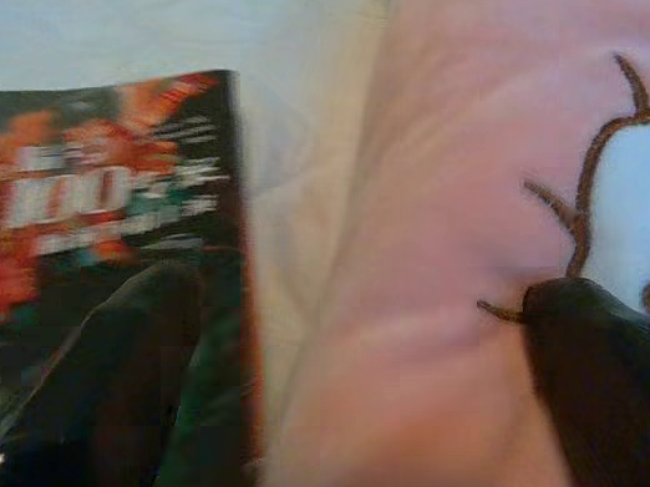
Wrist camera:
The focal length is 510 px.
From the camera, how far is the spot at x=400, y=320? Reply in plain English.
The distance between the lens and the spot at x=400, y=320 is 10.3 cm.

Measure how far the spot at x=283, y=467 and the spot at x=600, y=224 are from each other. Reply in plain English.
Measured point to point, the spot at x=283, y=467 and the spot at x=600, y=224 are 8.4 cm apart.

what depth is the spot at x=599, y=452 at
Reply in plain English.
Along the camera's viewing axis, the spot at x=599, y=452 is 7.5 cm out.

Find the distance between the spot at x=630, y=268 and the camera. Reply in plain English.
Measured from the camera, the spot at x=630, y=268 is 10.7 cm away.

distance from camera to the spot at x=582, y=269? Reply in plain English.
Looking through the camera, the spot at x=582, y=269 is about 10.6 cm away.

Is the spot at x=600, y=224 nearer to the point the photo was taken from than the spot at x=152, y=422? True or false?
False

How far is the spot at x=630, y=268 located from the spot at x=582, y=269? Reply in plain English.
The direct distance between the spot at x=630, y=268 and the spot at x=582, y=269 works out to 1.1 cm.

